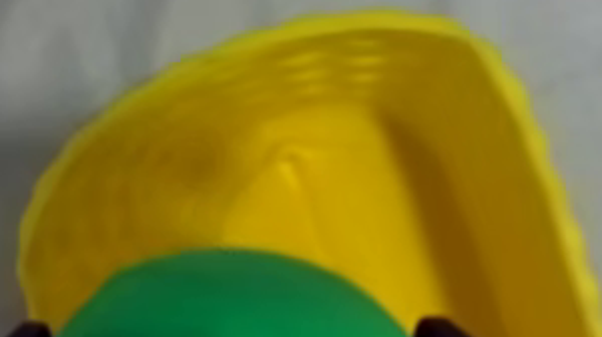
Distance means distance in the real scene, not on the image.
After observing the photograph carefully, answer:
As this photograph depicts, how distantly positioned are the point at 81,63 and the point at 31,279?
0.517ft

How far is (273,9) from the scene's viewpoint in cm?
38.5

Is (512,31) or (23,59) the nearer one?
(512,31)

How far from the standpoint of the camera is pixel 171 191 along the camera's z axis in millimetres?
358

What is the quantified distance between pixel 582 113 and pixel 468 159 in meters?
0.08

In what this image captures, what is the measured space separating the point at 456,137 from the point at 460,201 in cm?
4.6

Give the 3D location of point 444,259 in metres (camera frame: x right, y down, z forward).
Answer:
(0.068, 0.043, 0.362)

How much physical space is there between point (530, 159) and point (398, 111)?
120mm

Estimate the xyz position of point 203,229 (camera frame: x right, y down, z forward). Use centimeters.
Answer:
(-4.7, 3.0, 37.4)

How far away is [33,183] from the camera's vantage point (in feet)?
1.31

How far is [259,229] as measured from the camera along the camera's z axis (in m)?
0.38

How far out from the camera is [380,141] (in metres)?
0.37

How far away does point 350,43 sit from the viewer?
0.917 feet

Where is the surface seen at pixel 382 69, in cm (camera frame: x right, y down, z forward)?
(3.4, -4.1, 31.7)

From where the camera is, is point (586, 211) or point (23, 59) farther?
point (23, 59)

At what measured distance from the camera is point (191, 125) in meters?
0.33

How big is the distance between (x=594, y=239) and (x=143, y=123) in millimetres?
218

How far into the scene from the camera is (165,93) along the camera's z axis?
10.94 inches

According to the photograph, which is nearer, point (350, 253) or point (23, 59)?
point (350, 253)

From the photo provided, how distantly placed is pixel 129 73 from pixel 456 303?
201mm

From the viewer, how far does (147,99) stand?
275 millimetres
